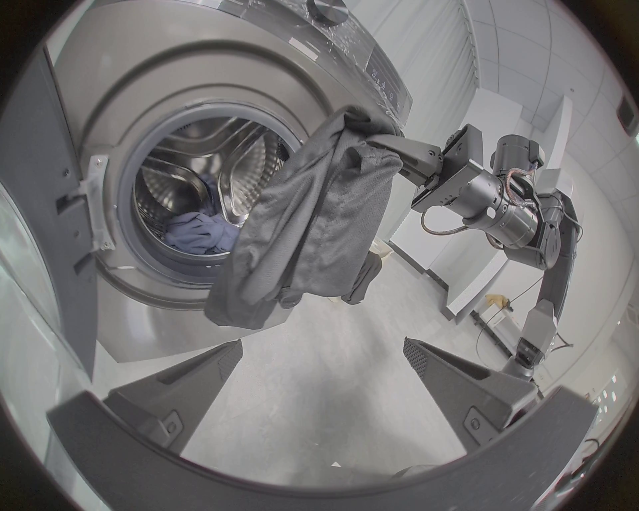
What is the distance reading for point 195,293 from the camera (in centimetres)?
29.4

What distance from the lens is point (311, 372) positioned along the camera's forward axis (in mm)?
553

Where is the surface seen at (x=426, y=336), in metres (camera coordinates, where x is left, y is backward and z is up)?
(-0.775, -1.060, -0.594)

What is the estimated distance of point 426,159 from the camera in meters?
0.14

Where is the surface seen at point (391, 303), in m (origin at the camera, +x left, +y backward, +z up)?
(-0.545, -1.223, -0.364)

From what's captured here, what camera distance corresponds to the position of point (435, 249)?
215.2cm

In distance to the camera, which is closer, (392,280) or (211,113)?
(211,113)

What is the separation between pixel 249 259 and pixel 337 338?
0.70 m

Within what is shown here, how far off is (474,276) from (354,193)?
6.818 ft

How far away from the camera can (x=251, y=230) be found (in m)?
0.16

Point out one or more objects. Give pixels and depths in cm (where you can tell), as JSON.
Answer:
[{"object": "hanging cloth", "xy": [318, 246], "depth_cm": 15.5}, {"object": "drum", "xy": [171, 188], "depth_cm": 37.4}, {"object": "door ring", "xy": [130, 231]}]

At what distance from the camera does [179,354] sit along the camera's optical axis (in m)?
0.37

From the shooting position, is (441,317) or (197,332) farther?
(441,317)

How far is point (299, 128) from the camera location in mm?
226

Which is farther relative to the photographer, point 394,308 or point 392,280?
point 392,280

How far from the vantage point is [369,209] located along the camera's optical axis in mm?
149

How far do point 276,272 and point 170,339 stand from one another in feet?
1.31

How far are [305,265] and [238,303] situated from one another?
0.10 m
